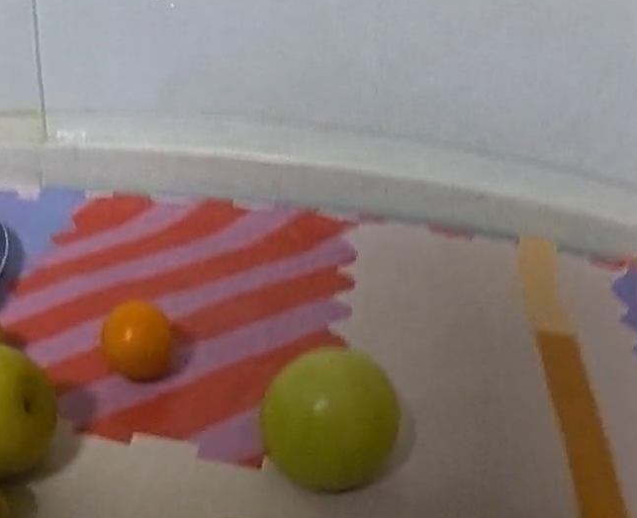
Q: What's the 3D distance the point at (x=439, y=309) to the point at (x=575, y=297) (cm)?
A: ~9.1 centimeters.
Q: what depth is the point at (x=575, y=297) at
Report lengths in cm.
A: ~33.5 centimeters.
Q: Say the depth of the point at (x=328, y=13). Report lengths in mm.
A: ~327 millimeters.
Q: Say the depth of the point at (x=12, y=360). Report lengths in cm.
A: ~18.7 centimeters.
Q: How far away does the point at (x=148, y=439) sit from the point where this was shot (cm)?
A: ~21.6 centimeters.
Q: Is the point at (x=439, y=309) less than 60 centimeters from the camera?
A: Yes.
